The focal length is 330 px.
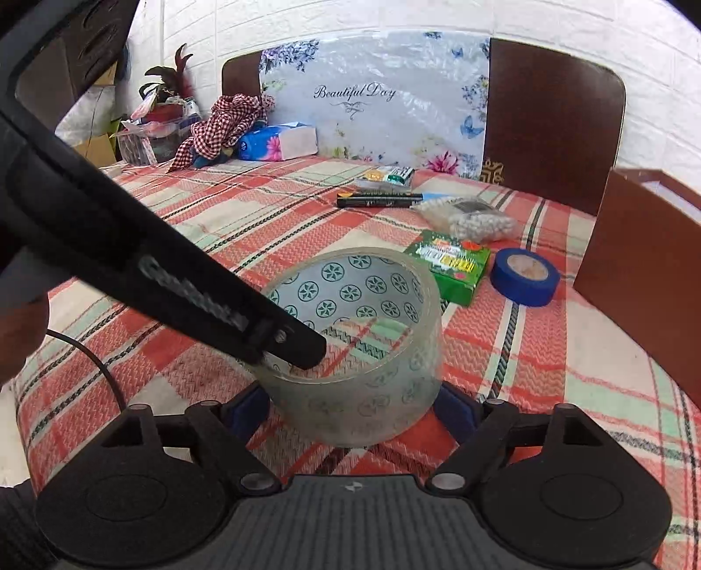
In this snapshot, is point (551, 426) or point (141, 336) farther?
point (141, 336)

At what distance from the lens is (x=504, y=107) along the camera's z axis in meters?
0.378

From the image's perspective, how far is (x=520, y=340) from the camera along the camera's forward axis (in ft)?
0.617

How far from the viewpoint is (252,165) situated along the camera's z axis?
525 millimetres

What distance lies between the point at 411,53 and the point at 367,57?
83 mm

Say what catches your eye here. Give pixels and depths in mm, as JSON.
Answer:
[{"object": "tissue pack", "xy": [278, 142], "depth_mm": 519}]

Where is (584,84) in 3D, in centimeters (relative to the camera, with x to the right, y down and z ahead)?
(32.1, -31.3, 28.8)

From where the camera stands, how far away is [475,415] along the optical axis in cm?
9.4

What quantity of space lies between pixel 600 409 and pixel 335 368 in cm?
15.3

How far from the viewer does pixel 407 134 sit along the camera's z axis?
1.594 feet

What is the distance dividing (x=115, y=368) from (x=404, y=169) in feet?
1.233

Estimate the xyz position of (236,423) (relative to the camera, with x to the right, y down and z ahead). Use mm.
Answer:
(-37, 36, 92)

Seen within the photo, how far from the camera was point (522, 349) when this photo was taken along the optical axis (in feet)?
0.591

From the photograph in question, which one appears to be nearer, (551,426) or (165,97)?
(551,426)

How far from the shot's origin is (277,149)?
20.78 inches

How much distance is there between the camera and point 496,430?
75mm

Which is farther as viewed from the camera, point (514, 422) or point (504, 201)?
point (504, 201)

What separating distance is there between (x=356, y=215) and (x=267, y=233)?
3.75 inches
